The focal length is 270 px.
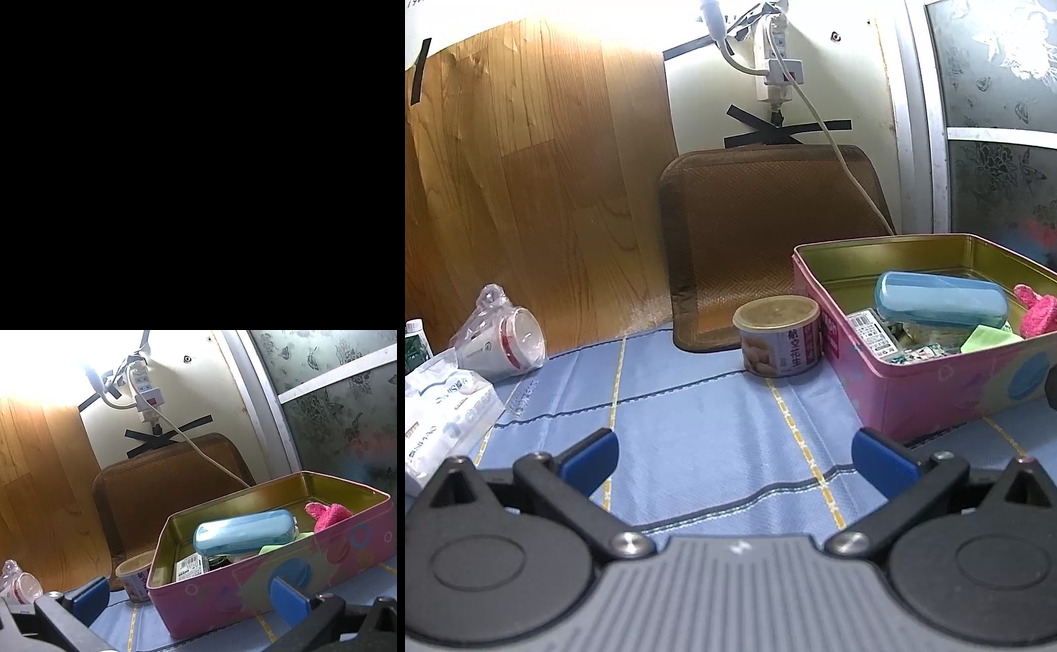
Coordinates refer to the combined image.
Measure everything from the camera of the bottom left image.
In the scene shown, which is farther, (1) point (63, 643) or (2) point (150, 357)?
(2) point (150, 357)

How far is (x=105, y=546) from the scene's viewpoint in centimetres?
57.5

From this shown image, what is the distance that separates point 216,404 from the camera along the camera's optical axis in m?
0.606

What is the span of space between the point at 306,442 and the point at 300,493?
0.528 feet

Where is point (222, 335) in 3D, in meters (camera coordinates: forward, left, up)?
(0.592, -0.059, 0.382)

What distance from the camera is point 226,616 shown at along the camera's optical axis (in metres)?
0.242

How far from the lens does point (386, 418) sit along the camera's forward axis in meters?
0.350

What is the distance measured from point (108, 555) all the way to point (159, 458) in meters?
0.241

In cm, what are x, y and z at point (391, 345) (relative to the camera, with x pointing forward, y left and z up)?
(27.5, -27.2, 21.6)

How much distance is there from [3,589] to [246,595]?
1.817ft

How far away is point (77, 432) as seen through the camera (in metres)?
0.550

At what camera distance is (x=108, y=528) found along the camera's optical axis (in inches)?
21.93

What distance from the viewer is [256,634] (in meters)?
0.216

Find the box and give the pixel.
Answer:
(265, 581)

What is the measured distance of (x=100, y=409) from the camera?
1.840ft

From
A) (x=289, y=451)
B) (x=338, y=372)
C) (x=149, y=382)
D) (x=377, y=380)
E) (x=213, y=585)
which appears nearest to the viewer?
(x=213, y=585)

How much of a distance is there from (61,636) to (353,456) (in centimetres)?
53.7

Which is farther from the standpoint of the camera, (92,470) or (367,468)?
(92,470)
